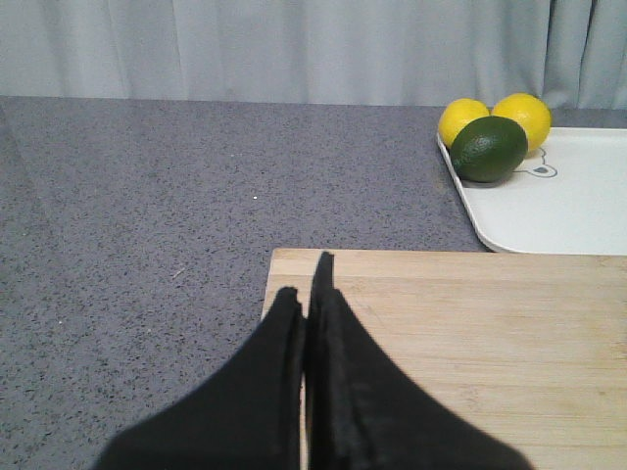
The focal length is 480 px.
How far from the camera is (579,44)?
66.5cm

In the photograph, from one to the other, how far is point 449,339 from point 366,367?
25.3 centimetres

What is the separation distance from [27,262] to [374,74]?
50.6 cm

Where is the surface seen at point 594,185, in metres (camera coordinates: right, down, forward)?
(0.299, -0.030, 0.518)

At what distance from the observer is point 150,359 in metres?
0.321

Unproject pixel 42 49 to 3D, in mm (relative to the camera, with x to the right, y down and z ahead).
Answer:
(-394, -238, 703)

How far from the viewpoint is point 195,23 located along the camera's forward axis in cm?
67.2

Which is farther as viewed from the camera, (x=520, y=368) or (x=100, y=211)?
(x=100, y=211)

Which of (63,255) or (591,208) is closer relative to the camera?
(63,255)

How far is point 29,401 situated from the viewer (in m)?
0.295

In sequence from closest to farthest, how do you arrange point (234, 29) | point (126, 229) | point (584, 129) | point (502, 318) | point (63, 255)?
point (502, 318) < point (63, 255) < point (126, 229) < point (584, 129) < point (234, 29)

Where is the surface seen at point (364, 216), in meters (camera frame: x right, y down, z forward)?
(0.049, 0.004, 0.468)

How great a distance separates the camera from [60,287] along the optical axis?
382 millimetres

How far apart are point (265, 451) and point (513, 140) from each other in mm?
487

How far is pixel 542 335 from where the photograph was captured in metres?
0.319

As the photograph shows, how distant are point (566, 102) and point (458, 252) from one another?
0.433 metres

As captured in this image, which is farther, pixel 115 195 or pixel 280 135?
pixel 280 135

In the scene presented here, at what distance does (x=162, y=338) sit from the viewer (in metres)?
0.337

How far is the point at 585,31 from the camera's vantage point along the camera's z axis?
0.658 m

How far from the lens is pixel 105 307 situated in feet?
1.191

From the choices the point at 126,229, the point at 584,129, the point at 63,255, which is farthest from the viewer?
the point at 584,129

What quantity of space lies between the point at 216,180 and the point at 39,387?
277 millimetres

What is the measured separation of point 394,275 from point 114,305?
0.701 ft
